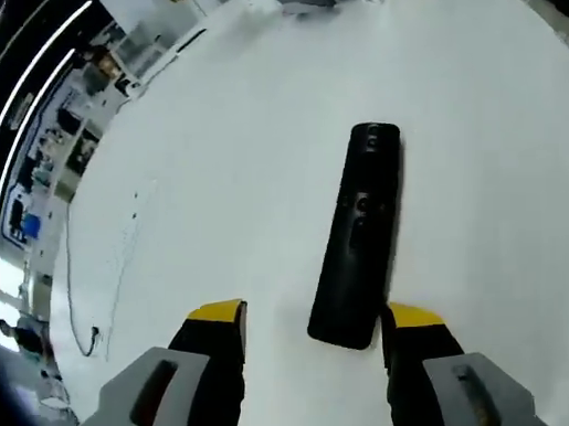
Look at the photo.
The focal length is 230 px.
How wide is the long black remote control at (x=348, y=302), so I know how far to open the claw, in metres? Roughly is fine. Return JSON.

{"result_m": 0.04}

